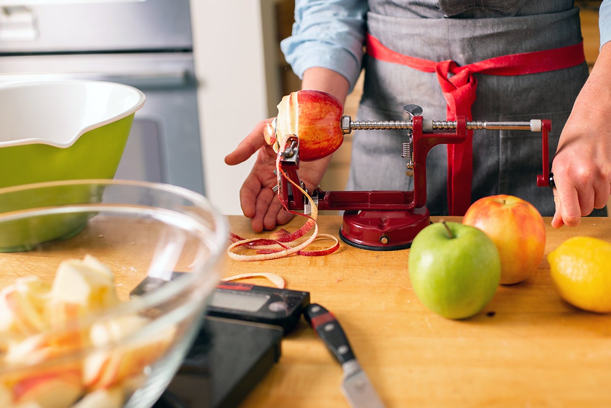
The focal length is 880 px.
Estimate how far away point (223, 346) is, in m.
0.654
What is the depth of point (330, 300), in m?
0.750
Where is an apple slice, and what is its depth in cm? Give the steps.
Pixel: (125, 359)
Edges: (83, 379), (174, 334)
Size in the image = sqrt((174 - 83)^2 + (379 - 334)^2) = 102 px
True size: about 6.4 cm
Distance = focal length * true size / size in the image = 880 * 6.4 / 102 = 55.2 cm
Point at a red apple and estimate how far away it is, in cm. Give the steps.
Pixel: (510, 233)
Edges: (489, 196), (533, 272)
Size in the image = sqrt((533 - 489)^2 + (272 - 196)^2) = 88 px
True size: about 7.5 cm
Distance = focal length * true size / size in the image = 880 * 7.5 / 88 = 75.0 cm
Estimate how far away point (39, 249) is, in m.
0.801
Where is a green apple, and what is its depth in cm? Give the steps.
Pixel: (454, 269)
Edges: (432, 224), (476, 313)
Size in the image = sqrt((476 - 432)^2 + (313 - 224)^2) = 99 px
True size: about 7.8 cm
Distance = focal length * true size / size in the image = 880 * 7.8 / 99 = 69.3 cm
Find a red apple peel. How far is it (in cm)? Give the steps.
Pixel: (281, 236)
Edges: (236, 260), (317, 214)
Size in the image = sqrt((317 - 236)^2 + (260 - 214)^2) = 93 px
True size: about 8.9 cm
Distance = focal length * true size / size in the image = 880 * 8.9 / 93 = 84.2 cm
